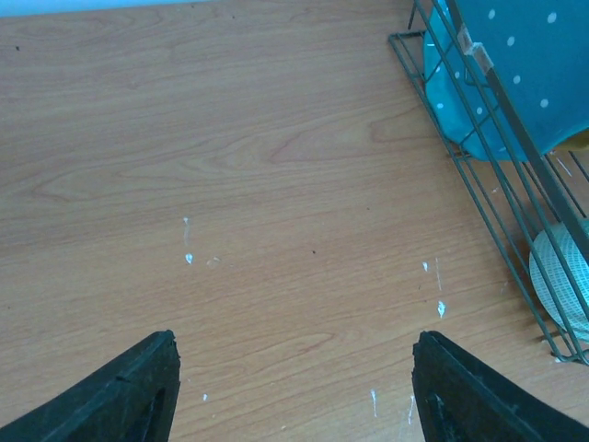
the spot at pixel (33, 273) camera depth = 28.2 cm
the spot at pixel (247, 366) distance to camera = 27.8 cm
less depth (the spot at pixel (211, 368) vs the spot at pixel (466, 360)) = the spot at pixel (466, 360)
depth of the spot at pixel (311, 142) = 35.3 cm
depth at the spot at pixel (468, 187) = 35.3 cm
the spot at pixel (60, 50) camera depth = 35.5 cm
